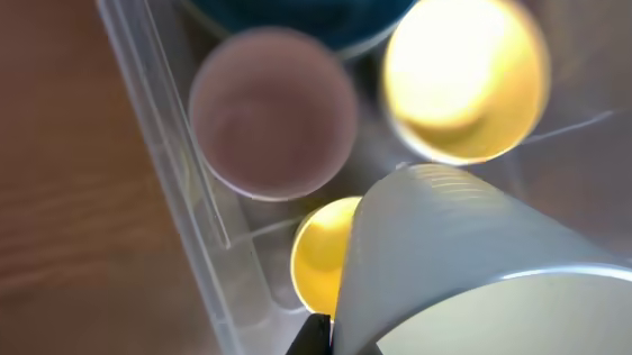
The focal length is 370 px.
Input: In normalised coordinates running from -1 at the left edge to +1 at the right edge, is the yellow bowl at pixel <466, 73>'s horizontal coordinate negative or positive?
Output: positive
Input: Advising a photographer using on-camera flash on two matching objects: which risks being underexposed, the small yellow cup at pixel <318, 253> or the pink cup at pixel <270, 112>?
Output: the small yellow cup
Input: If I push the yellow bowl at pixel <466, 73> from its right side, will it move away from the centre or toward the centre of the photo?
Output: toward the centre
